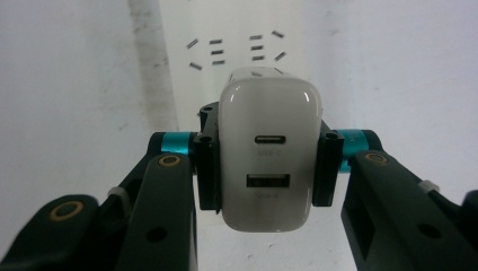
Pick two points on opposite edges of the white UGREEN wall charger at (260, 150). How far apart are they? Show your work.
Real size ≈ 3.1 cm
Edge pixels: (220, 150), (316, 150)
Size in the image = 316 - 220 = 96 px
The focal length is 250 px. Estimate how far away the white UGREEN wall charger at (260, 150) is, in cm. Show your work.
Distance = focal length × real size / size in the image = 250 × 3.1 / 96 = 8.1 cm
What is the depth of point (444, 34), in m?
0.197
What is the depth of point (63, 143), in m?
0.178
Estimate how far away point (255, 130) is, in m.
0.075
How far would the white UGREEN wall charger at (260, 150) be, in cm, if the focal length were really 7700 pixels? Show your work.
Distance = focal length × real size / size in the image = 7700 × 3.1 / 96 = 248.6 cm
